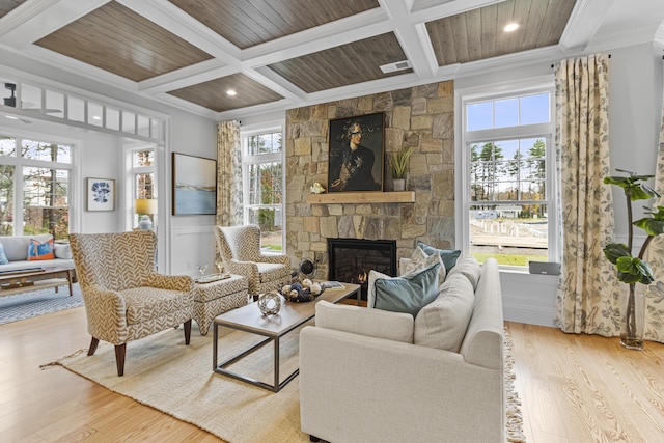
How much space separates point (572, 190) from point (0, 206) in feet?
26.0

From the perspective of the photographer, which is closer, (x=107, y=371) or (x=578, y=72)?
(x=107, y=371)

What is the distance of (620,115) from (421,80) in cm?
196

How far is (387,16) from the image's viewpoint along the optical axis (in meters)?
2.62

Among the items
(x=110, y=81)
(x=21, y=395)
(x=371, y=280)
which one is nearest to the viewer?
(x=371, y=280)

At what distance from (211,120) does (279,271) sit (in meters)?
2.85

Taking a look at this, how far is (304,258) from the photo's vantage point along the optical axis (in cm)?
471

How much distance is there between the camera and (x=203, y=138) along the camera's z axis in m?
5.16

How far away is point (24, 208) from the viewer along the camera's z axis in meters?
5.51

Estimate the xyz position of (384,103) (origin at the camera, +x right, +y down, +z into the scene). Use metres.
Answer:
(0.67, -1.50, 4.15)

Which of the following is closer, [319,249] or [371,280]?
[371,280]

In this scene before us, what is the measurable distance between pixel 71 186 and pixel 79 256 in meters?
4.60

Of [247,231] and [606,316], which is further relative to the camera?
[247,231]

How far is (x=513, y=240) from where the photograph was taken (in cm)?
363

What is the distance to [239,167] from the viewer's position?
206 inches

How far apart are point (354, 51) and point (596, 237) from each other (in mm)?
2931

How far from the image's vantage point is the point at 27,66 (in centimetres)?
321

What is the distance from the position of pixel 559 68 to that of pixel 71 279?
638cm

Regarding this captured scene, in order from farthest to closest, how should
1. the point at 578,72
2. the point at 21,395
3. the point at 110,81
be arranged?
the point at 110,81
the point at 578,72
the point at 21,395

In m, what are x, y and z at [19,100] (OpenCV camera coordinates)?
(-3.05, -1.18, 3.18)

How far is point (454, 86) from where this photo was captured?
3.77 m

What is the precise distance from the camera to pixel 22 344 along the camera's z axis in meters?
2.80

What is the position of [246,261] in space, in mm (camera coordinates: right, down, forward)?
(-1068, 505, 4066)
